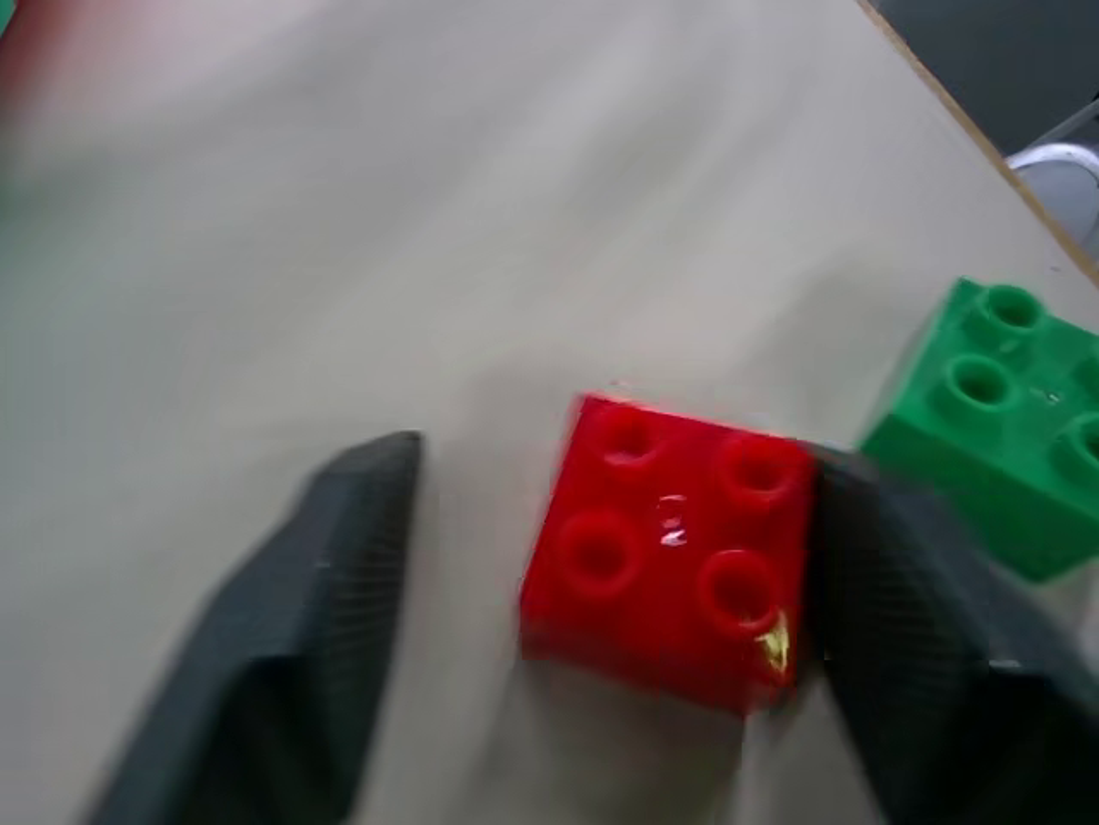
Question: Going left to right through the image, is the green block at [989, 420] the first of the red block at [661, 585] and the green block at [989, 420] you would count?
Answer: No.

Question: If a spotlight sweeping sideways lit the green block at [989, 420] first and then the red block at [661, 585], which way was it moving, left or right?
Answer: Left.

